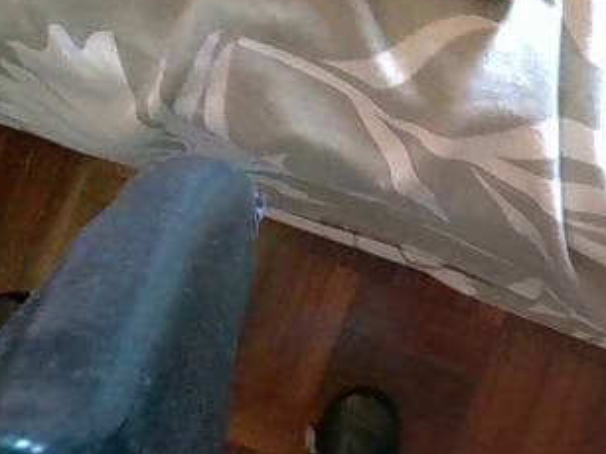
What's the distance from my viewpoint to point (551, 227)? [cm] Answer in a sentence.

Seen from the camera, point (551, 227) lies at a depth of 29 centimetres.

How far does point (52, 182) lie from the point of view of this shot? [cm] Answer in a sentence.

The estimated depth of point (52, 182) from the camera is 74 centimetres.

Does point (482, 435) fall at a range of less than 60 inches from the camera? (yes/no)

yes

